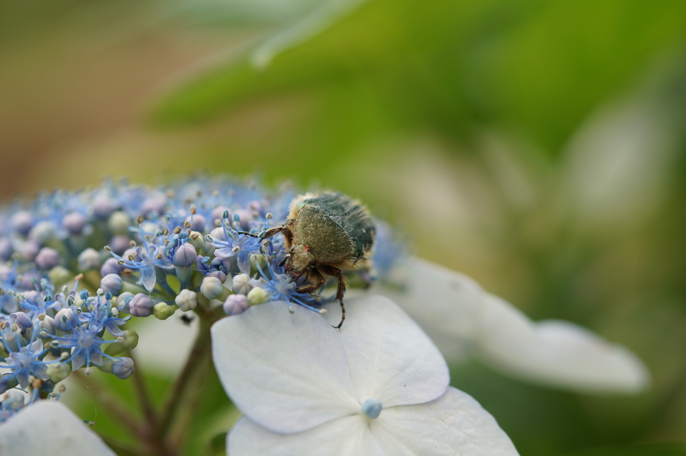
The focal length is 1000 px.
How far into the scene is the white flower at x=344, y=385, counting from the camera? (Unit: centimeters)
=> The depth is 8.0 cm.
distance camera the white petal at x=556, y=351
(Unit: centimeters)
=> Depth: 10.6 cm.
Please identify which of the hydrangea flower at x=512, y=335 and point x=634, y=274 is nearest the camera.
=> It looks like the hydrangea flower at x=512, y=335 is nearer.
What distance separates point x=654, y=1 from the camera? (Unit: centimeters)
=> Approximately 12.7 cm.
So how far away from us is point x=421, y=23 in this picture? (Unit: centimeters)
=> The depth is 12.8 cm.
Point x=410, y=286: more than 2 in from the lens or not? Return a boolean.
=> True
